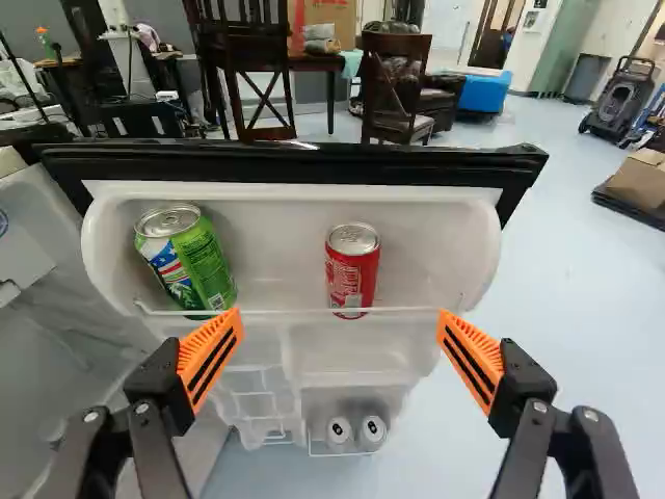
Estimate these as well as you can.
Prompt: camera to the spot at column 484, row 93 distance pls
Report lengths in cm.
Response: 306.0cm

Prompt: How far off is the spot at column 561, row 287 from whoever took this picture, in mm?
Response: 1232mm

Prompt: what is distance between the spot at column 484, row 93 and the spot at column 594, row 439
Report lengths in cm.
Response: 402.9cm

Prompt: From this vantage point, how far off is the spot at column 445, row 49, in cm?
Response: 503.2cm

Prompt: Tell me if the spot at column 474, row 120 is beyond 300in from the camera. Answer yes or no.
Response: no

